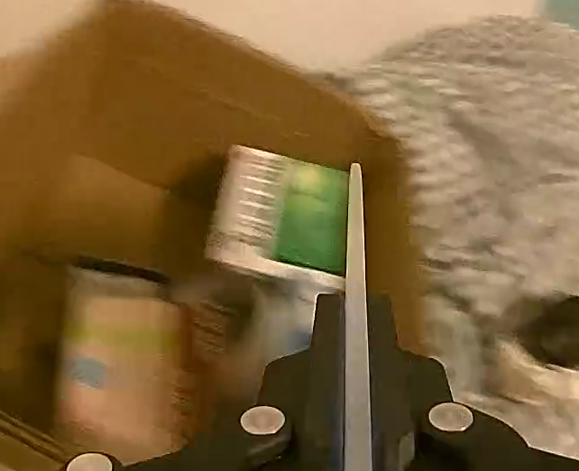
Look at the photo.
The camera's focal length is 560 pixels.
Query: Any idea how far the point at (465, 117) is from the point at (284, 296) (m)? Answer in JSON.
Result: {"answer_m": 0.288}
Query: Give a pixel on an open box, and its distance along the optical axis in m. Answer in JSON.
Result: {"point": [150, 110], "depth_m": 0.369}
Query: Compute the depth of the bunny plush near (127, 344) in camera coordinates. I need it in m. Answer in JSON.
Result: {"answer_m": null}
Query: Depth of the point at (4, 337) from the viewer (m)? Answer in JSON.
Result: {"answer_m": 0.284}
